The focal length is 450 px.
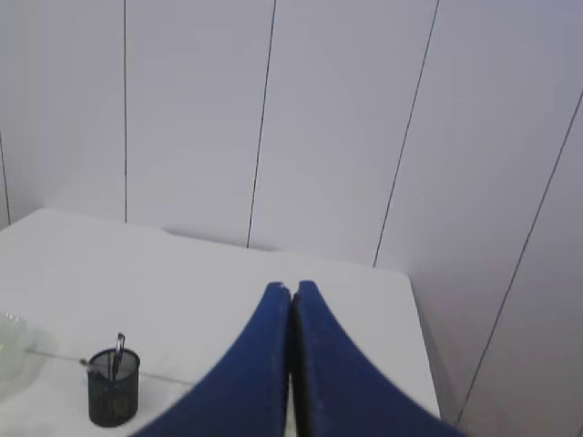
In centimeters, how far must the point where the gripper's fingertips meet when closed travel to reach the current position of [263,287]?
112.0

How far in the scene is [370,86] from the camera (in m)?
1.137

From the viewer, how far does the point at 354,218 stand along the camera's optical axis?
1.280 m

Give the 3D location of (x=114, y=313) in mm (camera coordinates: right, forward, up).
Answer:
(-415, 1041, -260)

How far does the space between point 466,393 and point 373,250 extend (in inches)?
22.31

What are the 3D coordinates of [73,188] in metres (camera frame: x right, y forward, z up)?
(-0.720, 1.472, 0.040)

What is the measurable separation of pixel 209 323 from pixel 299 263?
1.211 feet

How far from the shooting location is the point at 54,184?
4.861ft

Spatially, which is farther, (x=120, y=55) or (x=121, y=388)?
(x=120, y=55)

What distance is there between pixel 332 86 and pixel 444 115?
0.292 meters

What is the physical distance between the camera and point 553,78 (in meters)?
1.056

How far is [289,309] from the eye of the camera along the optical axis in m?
0.103

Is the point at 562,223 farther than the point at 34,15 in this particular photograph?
No

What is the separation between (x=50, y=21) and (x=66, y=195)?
537 mm

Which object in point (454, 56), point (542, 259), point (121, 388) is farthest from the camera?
point (542, 259)

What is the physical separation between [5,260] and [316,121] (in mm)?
902

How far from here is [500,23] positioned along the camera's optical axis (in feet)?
3.410

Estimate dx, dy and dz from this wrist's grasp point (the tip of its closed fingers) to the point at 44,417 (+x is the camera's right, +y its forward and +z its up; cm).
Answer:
(-42.1, 64.1, -34.1)

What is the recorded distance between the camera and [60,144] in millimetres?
1421

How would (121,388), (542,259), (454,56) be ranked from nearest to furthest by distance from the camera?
(121,388)
(454,56)
(542,259)

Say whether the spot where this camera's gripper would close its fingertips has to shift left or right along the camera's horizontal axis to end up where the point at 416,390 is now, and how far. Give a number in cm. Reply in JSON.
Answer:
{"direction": "right", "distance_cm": 25.2}

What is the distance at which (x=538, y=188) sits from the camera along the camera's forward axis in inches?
45.14

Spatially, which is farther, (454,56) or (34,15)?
(34,15)

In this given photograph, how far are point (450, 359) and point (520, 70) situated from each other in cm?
85.2

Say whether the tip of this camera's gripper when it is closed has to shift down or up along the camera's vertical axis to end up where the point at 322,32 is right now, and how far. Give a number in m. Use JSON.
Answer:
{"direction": "up", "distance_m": 0.448}

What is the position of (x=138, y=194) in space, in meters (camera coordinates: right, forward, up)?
(-0.495, 1.426, 0.022)

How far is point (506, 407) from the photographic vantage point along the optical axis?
4.614ft
